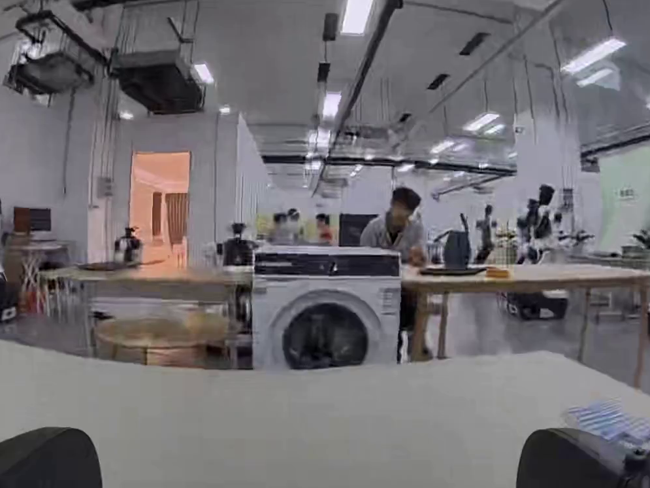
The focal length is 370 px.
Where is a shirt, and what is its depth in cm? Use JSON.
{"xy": [375, 234], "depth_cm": 261.0}
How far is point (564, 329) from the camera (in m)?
3.298
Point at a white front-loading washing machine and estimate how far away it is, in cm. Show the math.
Position in the image: (323, 303)
Endpoints: (252, 306), (399, 308)
Size in the image = sqrt((399 - 252)^2 + (308 - 306)^2) = 147 px
Actual size: about 57.8 cm
Distance = focal length * actual size / size in the image = 370 * 57.8 / 147 = 145.5 cm
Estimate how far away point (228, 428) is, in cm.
60.0
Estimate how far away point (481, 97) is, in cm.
708.8
